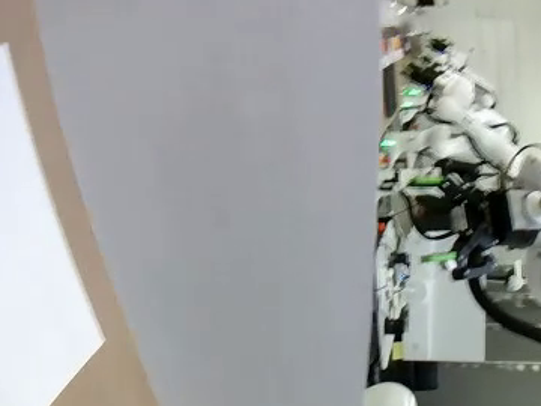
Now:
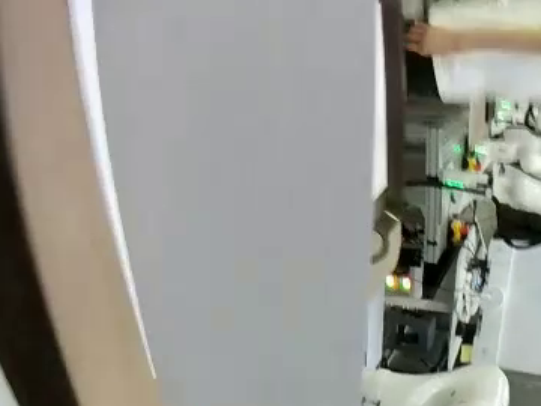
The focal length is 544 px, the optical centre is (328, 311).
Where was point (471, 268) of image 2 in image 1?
[392, 264]
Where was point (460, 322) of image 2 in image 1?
[387, 319]
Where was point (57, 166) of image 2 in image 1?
out of view
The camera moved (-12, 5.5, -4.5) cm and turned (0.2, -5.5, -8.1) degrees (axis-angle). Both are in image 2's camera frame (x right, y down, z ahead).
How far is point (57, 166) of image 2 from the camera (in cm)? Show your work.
In image 1: out of view, so can't triangulate
Depth ≈ 28.4 cm
